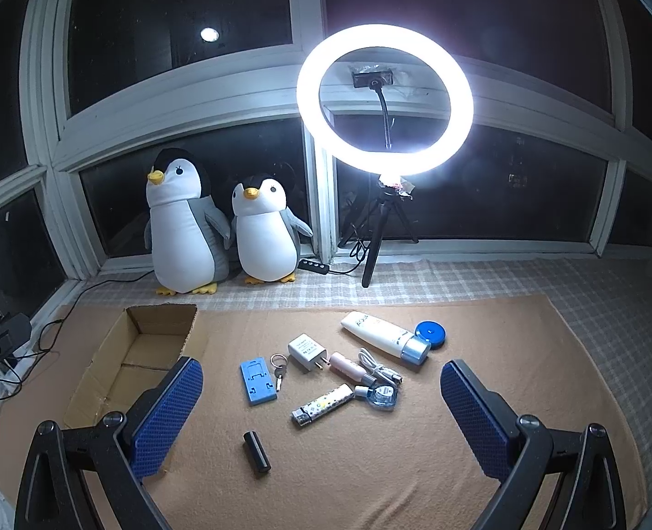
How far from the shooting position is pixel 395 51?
0.392 meters

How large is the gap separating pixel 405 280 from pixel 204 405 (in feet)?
1.433

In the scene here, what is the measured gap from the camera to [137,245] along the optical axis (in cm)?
67.4

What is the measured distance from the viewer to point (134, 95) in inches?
16.23

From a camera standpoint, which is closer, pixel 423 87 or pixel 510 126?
pixel 423 87

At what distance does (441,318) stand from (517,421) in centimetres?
42.7

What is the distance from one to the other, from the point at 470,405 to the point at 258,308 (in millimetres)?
467

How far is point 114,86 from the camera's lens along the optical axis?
414 mm

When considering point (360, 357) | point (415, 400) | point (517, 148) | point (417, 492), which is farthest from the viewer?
point (517, 148)

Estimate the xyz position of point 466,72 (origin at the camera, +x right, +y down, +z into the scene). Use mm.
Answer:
(272, -376, 402)

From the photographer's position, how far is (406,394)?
1.115ft

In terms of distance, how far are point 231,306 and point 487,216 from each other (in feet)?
2.082

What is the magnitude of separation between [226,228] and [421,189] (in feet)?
1.414

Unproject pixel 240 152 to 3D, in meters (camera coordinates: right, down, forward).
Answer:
(-0.183, -0.244, 0.556)

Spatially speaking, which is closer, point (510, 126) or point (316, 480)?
point (316, 480)

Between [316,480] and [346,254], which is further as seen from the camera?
[346,254]

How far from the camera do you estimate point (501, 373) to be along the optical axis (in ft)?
1.127

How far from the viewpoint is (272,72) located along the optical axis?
415mm

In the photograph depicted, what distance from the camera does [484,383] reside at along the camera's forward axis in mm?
335

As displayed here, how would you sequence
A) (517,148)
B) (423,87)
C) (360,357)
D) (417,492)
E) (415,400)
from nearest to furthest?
(417,492) < (415,400) < (360,357) < (423,87) < (517,148)

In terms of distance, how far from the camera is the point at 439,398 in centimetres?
32.7

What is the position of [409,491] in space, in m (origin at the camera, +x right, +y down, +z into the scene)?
(0.093, 0.245, 0.224)

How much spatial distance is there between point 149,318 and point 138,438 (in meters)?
0.460
